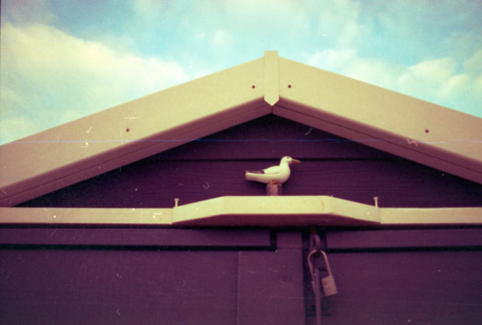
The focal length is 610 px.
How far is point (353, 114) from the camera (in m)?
1.561
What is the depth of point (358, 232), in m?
1.509
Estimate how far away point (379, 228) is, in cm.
151.4
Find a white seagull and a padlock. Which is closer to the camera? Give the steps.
White seagull: at (273, 172), depth ≈ 157.1 cm
Padlock: at (328, 280), depth ≈ 142.6 cm
Depths: 142.6 < 157.1
Answer: padlock
